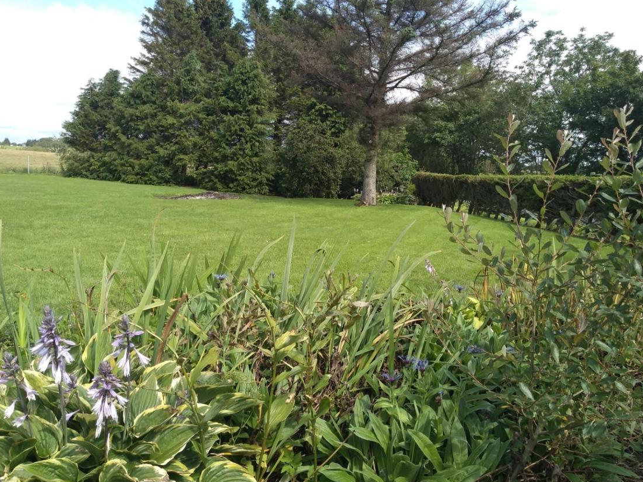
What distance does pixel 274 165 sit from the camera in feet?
61.5

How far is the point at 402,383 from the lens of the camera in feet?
5.90

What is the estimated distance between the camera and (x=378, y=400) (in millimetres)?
1641

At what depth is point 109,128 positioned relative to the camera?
2224 cm

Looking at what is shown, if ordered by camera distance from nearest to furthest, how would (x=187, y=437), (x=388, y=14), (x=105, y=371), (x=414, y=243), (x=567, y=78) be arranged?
(x=105, y=371)
(x=187, y=437)
(x=414, y=243)
(x=388, y=14)
(x=567, y=78)

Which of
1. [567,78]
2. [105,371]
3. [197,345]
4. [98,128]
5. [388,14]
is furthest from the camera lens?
[567,78]

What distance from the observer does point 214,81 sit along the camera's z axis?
839 inches

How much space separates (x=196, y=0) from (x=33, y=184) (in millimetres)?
16032

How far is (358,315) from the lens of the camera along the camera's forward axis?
5.02 feet

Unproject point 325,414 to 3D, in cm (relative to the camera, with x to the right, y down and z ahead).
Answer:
(2, 65, 173)

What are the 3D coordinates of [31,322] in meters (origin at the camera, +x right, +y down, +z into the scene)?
(-1.08, 0.30, 1.75)

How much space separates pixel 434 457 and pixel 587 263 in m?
0.75

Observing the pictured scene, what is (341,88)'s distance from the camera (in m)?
14.5

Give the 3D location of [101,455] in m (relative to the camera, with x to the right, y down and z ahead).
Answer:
(-0.64, 0.62, 1.35)

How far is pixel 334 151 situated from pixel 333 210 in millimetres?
4816

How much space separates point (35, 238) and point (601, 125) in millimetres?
25027

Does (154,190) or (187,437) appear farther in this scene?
(154,190)

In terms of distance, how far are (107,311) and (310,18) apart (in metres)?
15.3

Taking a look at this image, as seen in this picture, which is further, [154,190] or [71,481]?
[154,190]

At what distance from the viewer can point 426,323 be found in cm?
199

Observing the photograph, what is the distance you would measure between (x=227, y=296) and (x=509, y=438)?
51.1 inches

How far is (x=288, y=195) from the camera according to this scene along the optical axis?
18.6m

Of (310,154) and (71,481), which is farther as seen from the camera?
(310,154)
